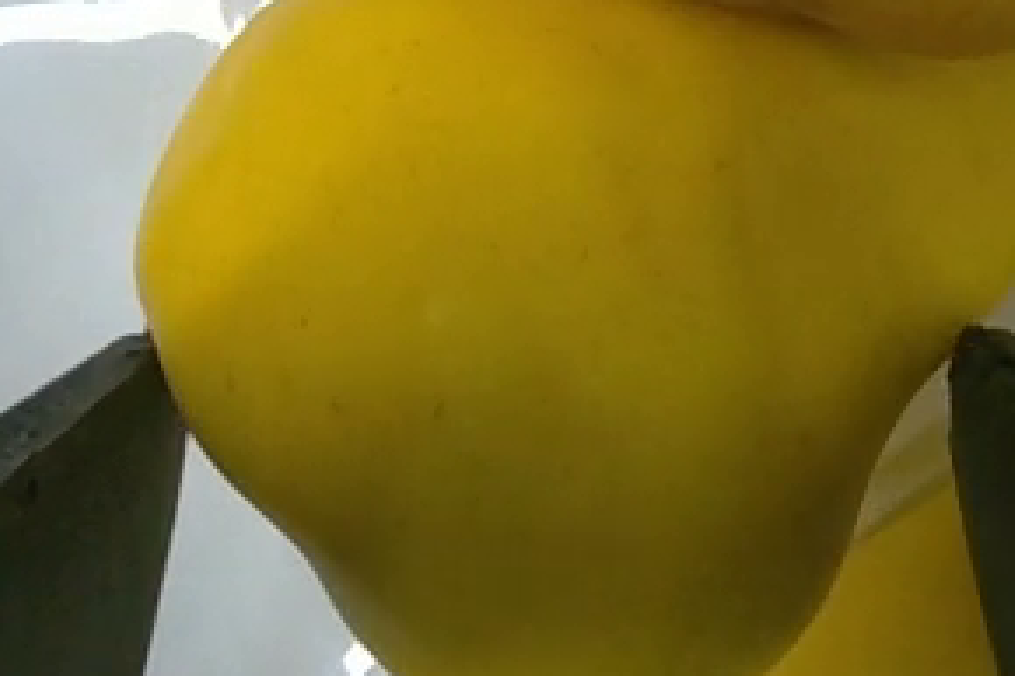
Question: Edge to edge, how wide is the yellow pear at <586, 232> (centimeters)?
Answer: 6.6

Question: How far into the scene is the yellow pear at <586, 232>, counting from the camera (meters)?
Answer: 0.119

